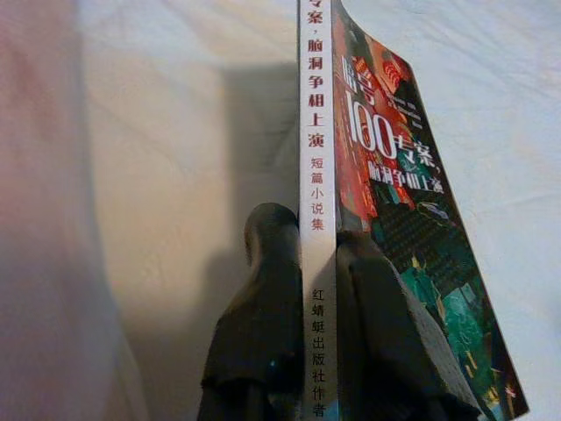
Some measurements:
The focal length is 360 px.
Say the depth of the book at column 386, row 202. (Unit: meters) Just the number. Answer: 0.158
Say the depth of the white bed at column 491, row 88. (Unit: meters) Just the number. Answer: 0.266
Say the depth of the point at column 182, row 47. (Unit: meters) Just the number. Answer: 0.179
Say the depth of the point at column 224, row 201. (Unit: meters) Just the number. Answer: 0.151
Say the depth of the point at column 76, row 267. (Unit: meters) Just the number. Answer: 0.119
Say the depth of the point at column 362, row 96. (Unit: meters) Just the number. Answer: 0.174
